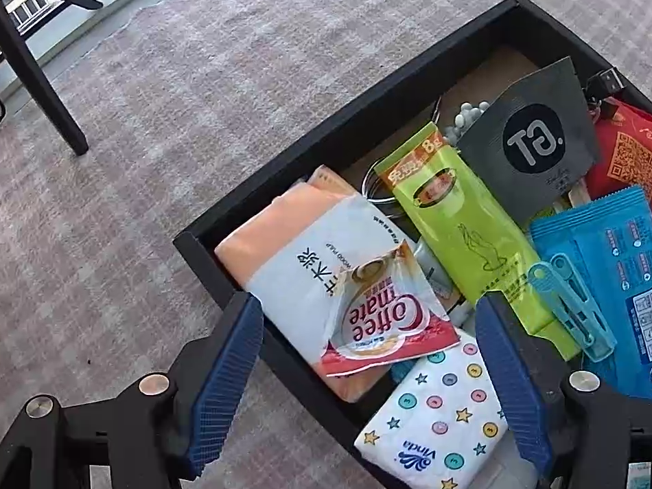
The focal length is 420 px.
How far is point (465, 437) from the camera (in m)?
0.16
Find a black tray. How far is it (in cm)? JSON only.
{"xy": [349, 119], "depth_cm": 25.4}
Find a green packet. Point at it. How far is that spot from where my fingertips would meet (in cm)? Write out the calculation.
Where the fingertips would meet: at (370, 296), depth ≈ 13.1 cm
Green packet: at (466, 229), depth ≈ 21.4 cm
Ahead = object depth - fingertip depth = 21.4 - 13.1 = 8.3 cm
Right of the fingertips ≈ 4.9 cm
Down from the fingertips ≈ -1.2 cm
Distance = sqrt(ahead^2 + right^2 + down^2) = sqrt(8.3^2 + 4.9^2 + (-1.2)^2) = 9.7 cm
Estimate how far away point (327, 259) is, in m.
0.21
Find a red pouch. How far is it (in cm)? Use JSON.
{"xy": [644, 154], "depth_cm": 22.4}
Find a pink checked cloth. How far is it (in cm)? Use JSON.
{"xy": [308, 9], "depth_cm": 35.0}
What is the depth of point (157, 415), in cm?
6.4
